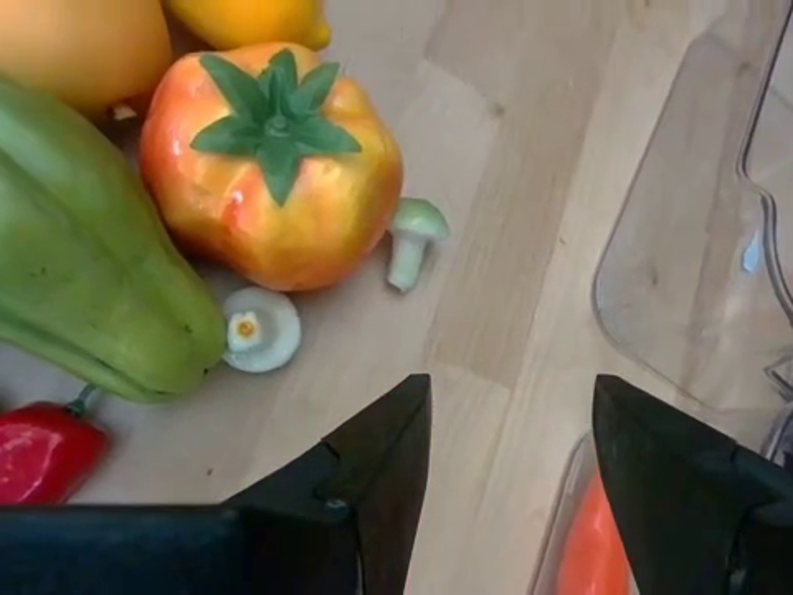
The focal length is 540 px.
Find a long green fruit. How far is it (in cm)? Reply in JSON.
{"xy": [52, 248], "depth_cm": 12.6}
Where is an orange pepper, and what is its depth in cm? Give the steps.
Position in the image: (275, 157)
Edge pixels: (221, 260), (320, 61)
Size in pixels = sqrt((320 - 221)**2 + (260 - 61)**2) = 222 px
Physical size ~ 6.7 cm
Depth = focal length * physical size / size in pixels = 540 * 6.7 / 222 = 16.3 cm
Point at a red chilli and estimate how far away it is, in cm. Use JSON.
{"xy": [27, 455], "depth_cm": 14.8}
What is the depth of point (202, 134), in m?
0.147
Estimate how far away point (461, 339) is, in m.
0.239
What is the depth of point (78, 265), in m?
0.130
